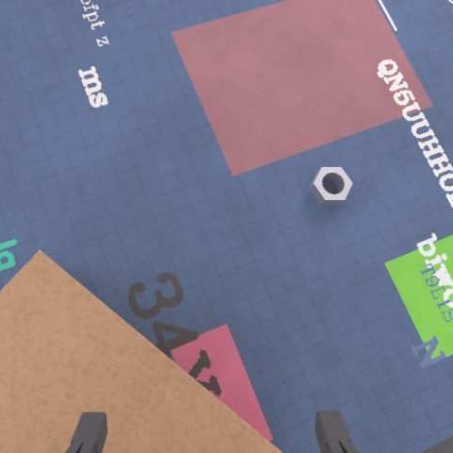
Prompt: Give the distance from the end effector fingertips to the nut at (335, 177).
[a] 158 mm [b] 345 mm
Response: [a] 158 mm

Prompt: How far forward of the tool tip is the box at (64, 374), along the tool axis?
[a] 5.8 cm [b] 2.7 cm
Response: [b] 2.7 cm

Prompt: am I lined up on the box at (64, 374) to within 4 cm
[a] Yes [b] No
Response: [b] No

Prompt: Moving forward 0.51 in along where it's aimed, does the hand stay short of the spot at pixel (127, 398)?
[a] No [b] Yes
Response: [b] Yes

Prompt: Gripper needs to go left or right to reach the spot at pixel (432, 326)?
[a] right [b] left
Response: [a] right

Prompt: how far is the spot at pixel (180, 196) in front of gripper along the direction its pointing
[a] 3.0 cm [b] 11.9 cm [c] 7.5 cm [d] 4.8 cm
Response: [b] 11.9 cm

